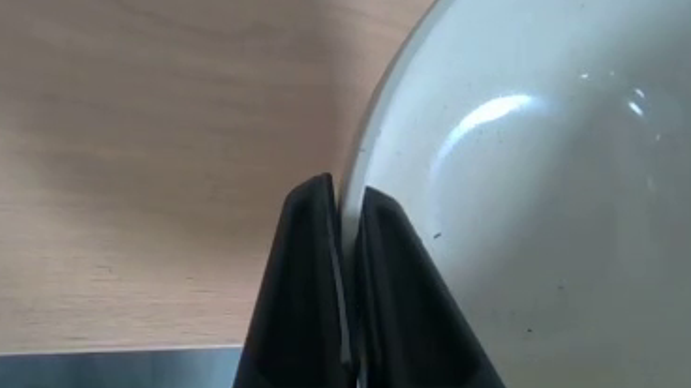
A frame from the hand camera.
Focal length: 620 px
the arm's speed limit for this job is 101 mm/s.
Q: The spot at pixel (267, 205) vs the spot at pixel (554, 328): is the first one nearer the camera?
A: no
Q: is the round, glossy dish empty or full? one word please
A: empty
Q: For this image, determine the depth of the spot at pixel (72, 83).
A: 18.8 cm.
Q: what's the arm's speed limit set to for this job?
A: it's set to 101 mm/s.
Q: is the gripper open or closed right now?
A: it's mostly closed, with its fingers on either side of the dish's rim.
Q: Between the bowl located at (637, 207) and the spot at pixel (554, 328), how far is it?
A: It's about 4.0 cm.
Q: From where this photo was taken, how far away is the bowl located at (637, 207)?
A: Roughly 16.9 cm from the viewpoint.
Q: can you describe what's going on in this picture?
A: two black gripper fingers are on either side of the rim of a shiny, pale bowl with a few dark specks in it. beside it is a light wood surface, with a strip of grey-blue showing past its edge.
